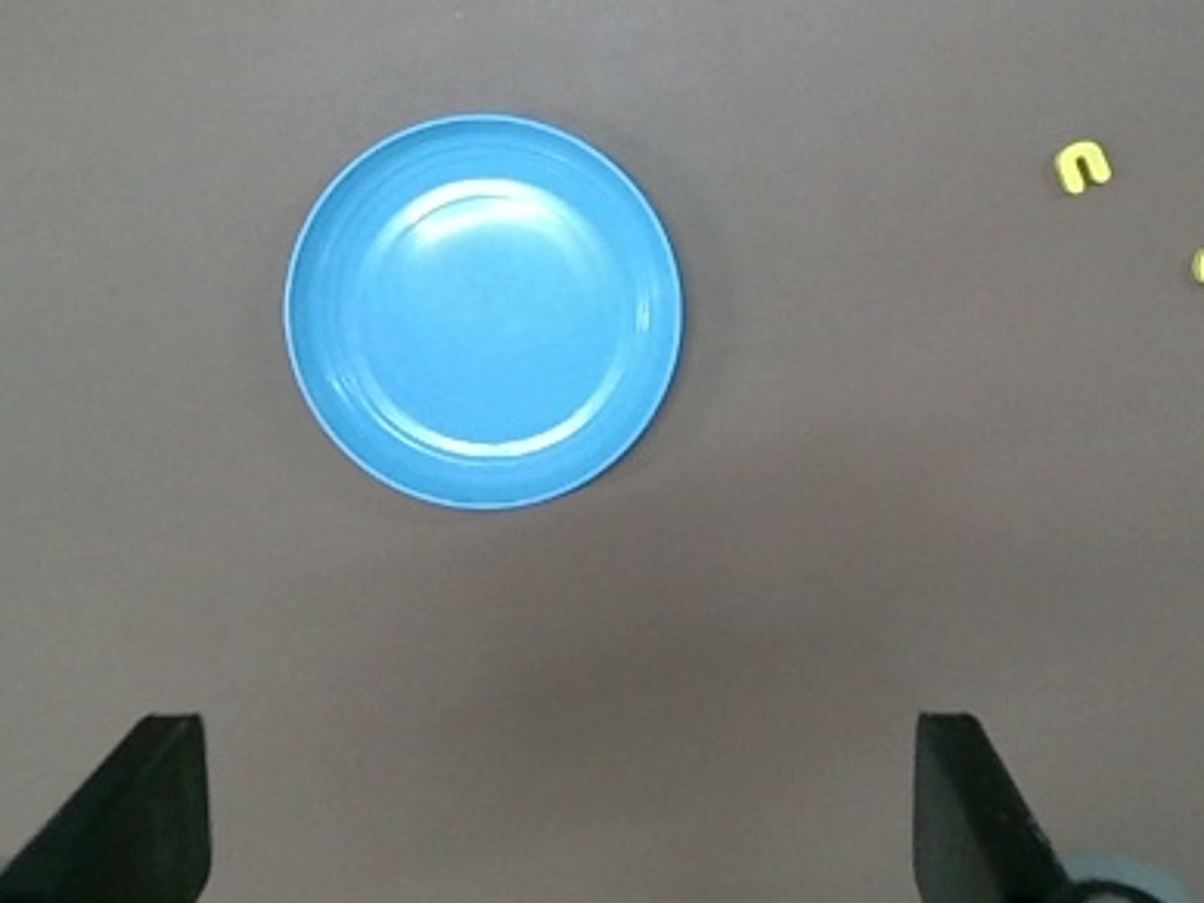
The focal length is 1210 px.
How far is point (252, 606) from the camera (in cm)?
63.3
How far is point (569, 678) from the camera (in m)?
0.636
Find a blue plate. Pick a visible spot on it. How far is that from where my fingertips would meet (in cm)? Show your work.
Where the fingertips would meet: at (564, 738), depth ≈ 16.4 cm
Blue plate: at (482, 293), depth ≈ 61.6 cm
Ahead = object depth - fingertip depth = 61.6 - 16.4 = 45.2 cm
Right of the fingertips ≈ -7.0 cm
Down from the fingertips ≈ -5.7 cm
Distance = √(ahead² + right² + down²) = √(45.2² + (-7.0)² + (-5.7)²) = 46.1 cm
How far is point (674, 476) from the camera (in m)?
0.630
